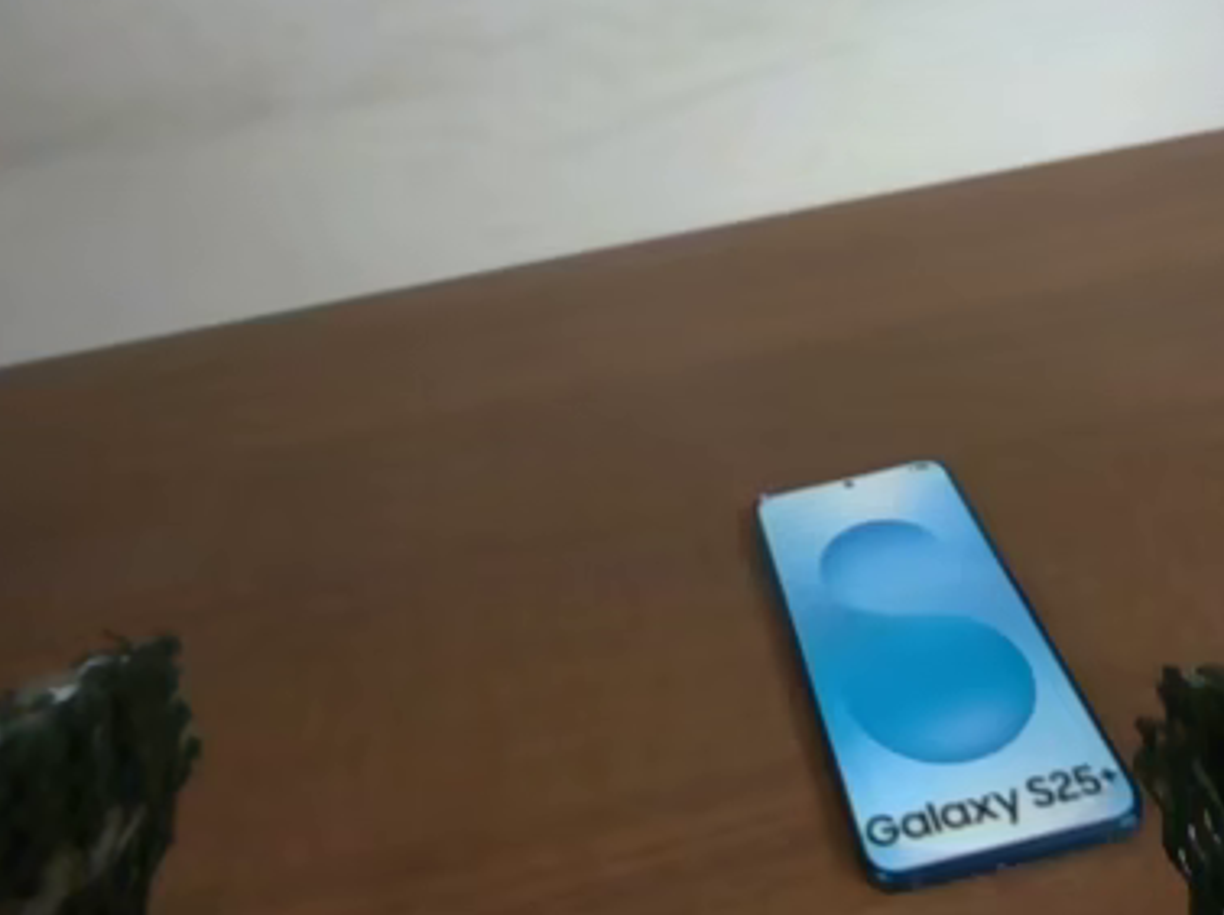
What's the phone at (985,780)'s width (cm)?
About 7.3 centimeters.

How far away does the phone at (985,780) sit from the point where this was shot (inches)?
About 11.1 inches.

